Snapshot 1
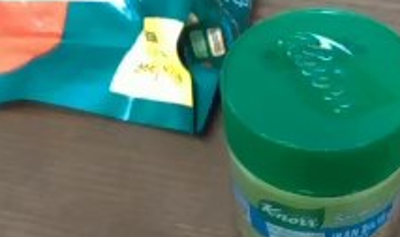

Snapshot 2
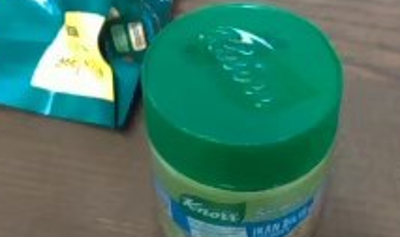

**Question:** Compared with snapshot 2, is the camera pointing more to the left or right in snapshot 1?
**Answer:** left

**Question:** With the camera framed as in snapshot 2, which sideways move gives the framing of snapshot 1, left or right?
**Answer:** left

